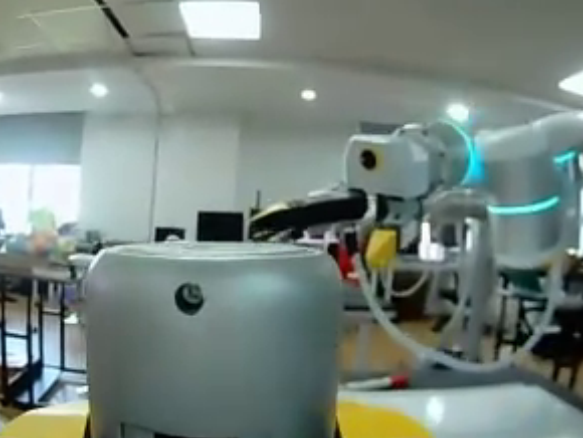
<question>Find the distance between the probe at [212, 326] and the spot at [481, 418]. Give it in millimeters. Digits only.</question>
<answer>556</answer>
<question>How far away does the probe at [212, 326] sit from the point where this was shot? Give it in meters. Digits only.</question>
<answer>0.071</answer>
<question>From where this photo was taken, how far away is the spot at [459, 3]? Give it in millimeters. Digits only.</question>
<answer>2615</answer>
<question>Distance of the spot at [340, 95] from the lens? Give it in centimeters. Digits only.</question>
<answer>448.8</answer>
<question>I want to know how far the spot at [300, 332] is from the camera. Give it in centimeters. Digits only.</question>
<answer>7.7</answer>
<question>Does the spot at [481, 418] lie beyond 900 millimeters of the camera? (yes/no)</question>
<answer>no</answer>
